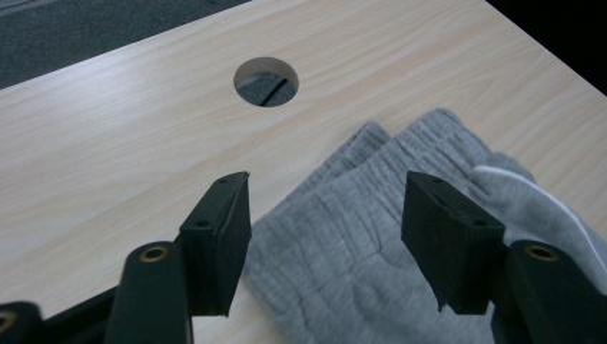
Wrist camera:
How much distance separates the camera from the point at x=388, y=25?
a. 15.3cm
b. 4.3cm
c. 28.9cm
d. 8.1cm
c

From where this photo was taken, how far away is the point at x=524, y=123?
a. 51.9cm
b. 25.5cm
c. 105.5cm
b

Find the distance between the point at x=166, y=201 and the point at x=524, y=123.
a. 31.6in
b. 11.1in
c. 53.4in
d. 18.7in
b

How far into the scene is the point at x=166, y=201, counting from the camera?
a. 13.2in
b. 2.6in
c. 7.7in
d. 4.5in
c

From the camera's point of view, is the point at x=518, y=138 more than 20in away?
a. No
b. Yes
a

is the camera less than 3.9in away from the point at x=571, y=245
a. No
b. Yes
a

